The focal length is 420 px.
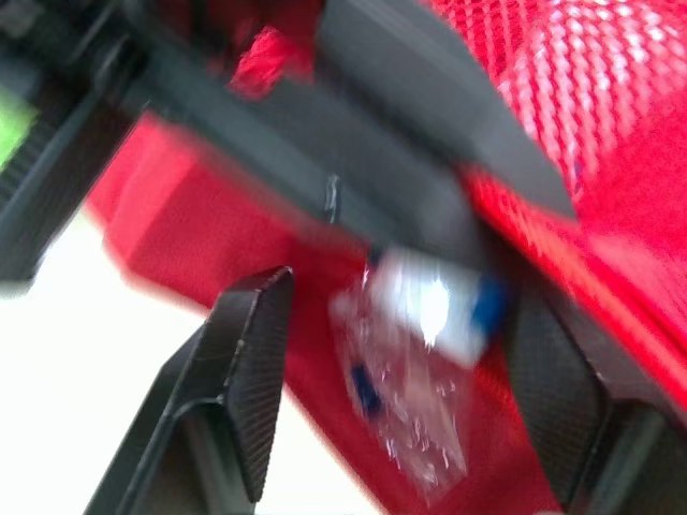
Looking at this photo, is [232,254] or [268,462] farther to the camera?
[232,254]

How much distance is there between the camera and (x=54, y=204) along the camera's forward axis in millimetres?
70

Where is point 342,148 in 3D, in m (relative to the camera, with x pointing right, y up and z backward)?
(0.000, 0.016, -0.060)

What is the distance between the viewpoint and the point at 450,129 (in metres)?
0.06

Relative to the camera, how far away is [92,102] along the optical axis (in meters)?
0.06

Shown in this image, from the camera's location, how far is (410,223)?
6.1cm

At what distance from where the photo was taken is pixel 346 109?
6.0cm

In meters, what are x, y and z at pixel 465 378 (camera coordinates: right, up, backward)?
(0.026, -0.026, -0.091)

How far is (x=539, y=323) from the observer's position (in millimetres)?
72

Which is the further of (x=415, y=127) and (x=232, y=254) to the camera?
(x=232, y=254)

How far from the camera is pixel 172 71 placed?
6.4 cm

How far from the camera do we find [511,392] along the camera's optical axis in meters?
0.09

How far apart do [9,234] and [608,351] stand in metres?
0.10

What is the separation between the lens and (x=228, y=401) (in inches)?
2.35

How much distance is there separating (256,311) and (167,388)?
18 millimetres

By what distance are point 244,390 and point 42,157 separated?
48mm

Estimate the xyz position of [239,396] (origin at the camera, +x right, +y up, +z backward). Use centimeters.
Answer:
(-1.6, -2.1, -6.3)

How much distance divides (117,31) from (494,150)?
5.9 cm
